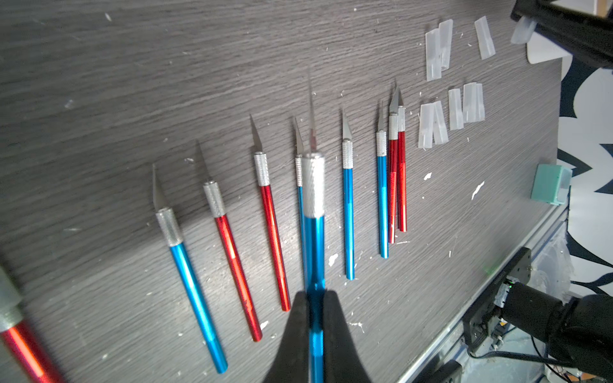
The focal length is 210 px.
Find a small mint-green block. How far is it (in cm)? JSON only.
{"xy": [551, 184], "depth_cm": 35.7}
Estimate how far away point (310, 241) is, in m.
0.077
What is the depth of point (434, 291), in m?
0.268
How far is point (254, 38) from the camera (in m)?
0.130
